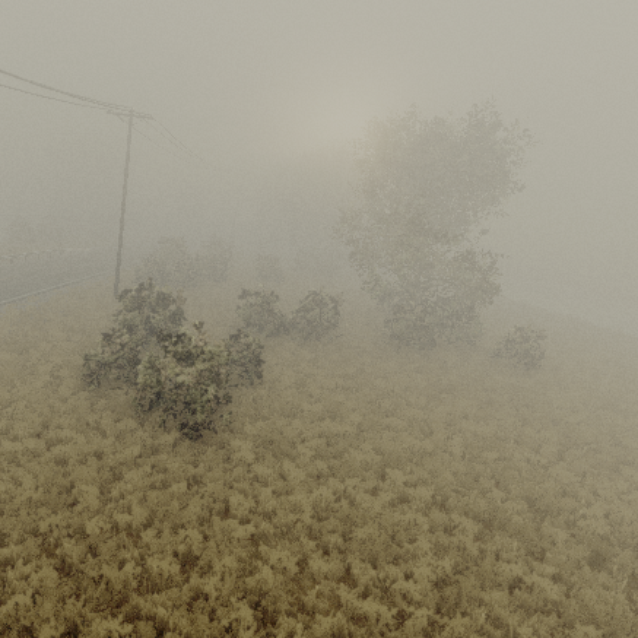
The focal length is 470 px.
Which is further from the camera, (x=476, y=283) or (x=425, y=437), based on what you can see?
(x=476, y=283)

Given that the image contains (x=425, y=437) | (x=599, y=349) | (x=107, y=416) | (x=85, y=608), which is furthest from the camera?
(x=599, y=349)

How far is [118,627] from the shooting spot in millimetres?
7459

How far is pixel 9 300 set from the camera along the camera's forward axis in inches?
1016

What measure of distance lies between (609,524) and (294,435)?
28.7 ft

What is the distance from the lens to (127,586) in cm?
873

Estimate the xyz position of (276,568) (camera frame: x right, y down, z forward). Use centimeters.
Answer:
(-93, 508, 986)

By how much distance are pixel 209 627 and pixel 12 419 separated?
982cm

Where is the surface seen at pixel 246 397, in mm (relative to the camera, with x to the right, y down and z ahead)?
(-2837, 2943, 17642)

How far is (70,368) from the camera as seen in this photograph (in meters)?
17.1

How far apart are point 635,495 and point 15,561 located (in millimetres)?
15985

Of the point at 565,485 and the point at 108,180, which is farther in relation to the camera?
the point at 108,180

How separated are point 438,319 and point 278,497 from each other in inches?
728

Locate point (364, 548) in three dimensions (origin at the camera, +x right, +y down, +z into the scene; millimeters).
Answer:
(902, 4936, 10664)

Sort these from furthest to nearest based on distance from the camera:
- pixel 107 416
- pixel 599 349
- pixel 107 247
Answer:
1. pixel 107 247
2. pixel 599 349
3. pixel 107 416

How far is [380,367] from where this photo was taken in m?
23.2

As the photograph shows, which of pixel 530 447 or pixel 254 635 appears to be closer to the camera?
pixel 254 635

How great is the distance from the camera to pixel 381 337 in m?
28.3

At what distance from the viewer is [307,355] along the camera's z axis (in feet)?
77.7

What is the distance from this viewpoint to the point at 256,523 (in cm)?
1092
